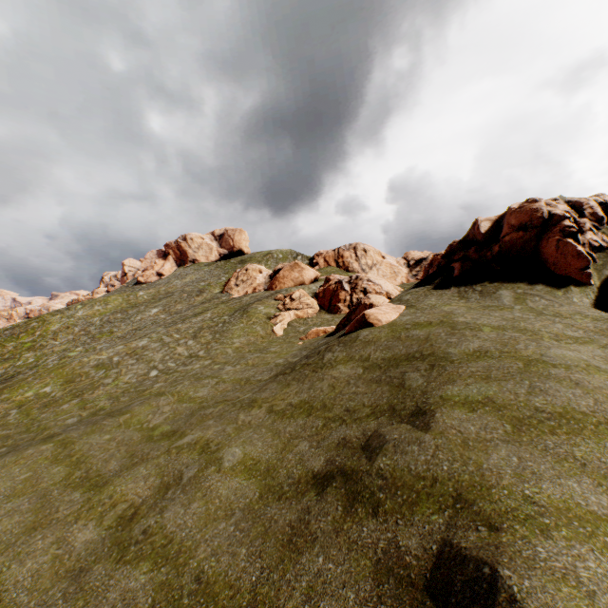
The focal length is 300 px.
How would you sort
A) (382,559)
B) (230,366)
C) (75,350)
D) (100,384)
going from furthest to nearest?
(75,350) > (100,384) > (230,366) > (382,559)

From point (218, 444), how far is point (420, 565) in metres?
9.01

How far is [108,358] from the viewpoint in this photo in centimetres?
3272

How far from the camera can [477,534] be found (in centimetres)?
517

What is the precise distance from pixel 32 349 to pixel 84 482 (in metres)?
49.6

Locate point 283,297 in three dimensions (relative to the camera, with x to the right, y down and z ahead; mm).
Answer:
(-2946, -891, 43844)

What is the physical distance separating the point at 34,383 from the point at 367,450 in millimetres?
33874

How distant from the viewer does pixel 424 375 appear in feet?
37.6

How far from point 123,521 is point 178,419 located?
684cm

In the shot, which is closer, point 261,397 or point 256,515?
point 256,515

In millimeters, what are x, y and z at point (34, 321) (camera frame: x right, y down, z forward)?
(-49197, 3210, 55531)

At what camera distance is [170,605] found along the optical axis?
645cm

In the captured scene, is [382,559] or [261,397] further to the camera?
[261,397]

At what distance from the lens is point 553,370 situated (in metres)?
9.29

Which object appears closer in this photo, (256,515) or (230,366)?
(256,515)

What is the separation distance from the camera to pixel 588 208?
62.4 feet

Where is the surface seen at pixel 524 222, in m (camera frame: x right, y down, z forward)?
(13.73, -5.05, 18.89)

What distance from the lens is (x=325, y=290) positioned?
45000 mm

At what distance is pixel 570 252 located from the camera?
1691 centimetres

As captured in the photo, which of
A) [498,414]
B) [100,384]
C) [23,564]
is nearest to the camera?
[498,414]

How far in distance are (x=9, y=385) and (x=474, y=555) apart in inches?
1775

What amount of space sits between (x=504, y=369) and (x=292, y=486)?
7.69 metres

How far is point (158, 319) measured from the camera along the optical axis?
51938mm
